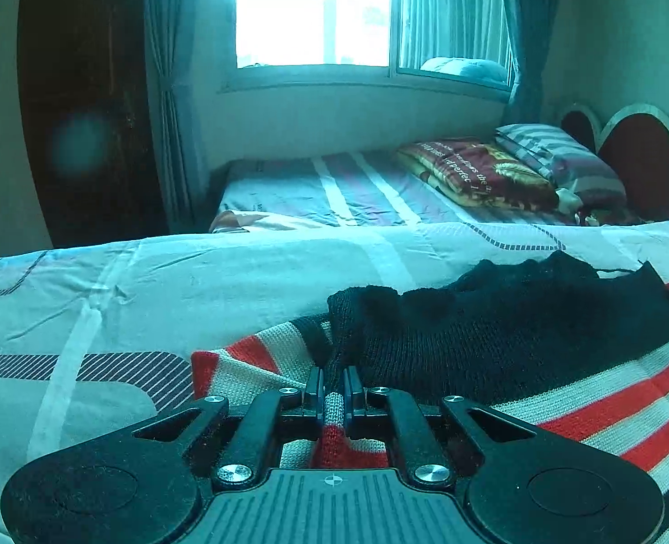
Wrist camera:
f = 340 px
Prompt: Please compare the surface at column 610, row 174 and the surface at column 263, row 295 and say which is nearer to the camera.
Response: The surface at column 263, row 295.

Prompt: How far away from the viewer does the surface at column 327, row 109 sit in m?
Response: 1.55 m.

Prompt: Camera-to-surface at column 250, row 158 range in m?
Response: 1.57 m.

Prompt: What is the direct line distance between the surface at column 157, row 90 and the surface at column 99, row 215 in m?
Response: 0.74 m.

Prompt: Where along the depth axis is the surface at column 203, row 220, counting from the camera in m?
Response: 1.51 m.

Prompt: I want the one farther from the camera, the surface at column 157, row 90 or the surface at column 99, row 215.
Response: The surface at column 99, row 215.

